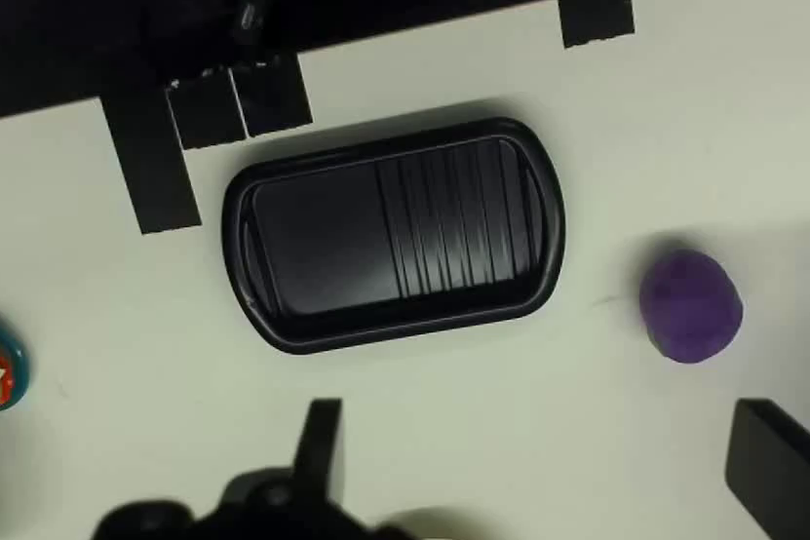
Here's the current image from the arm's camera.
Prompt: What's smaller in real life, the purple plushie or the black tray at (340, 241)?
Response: The purple plushie.

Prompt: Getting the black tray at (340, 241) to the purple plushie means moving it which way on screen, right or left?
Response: Right.

